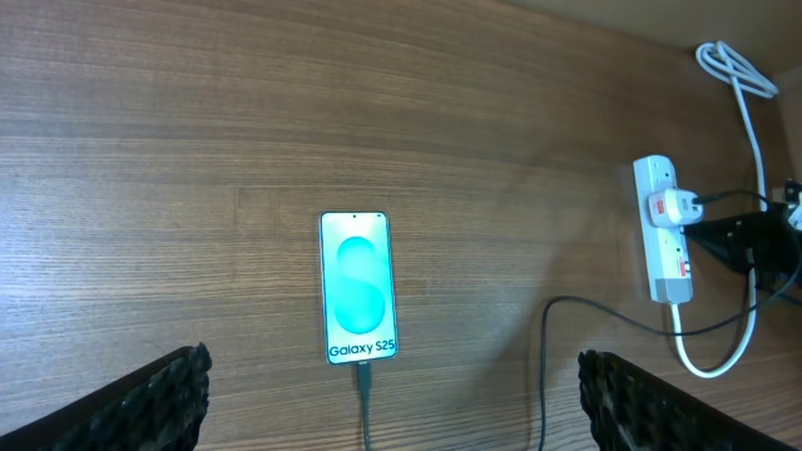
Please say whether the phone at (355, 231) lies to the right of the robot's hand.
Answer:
No
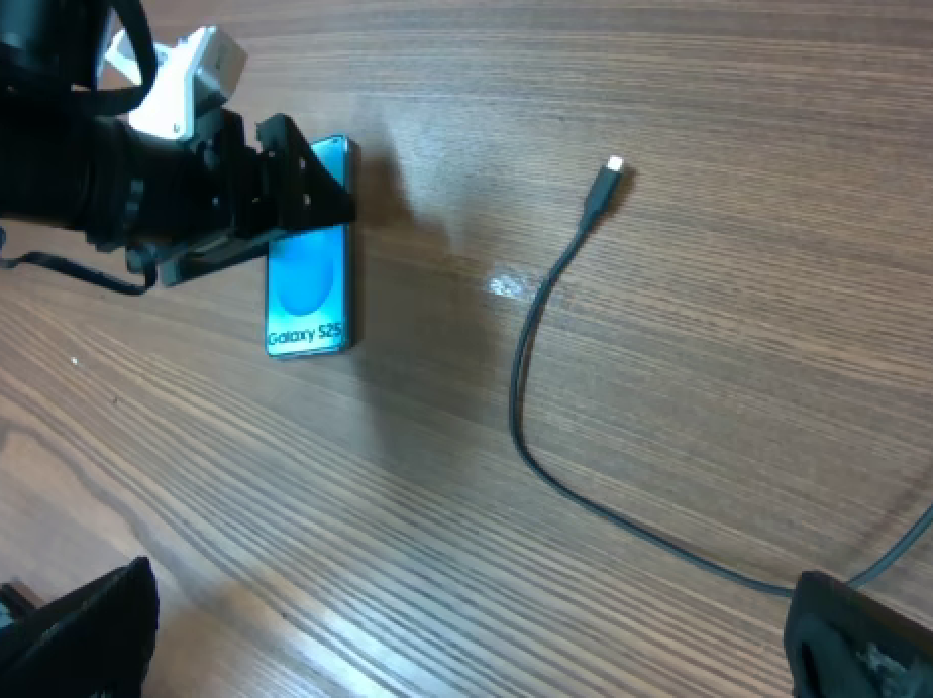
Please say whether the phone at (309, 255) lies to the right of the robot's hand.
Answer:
No
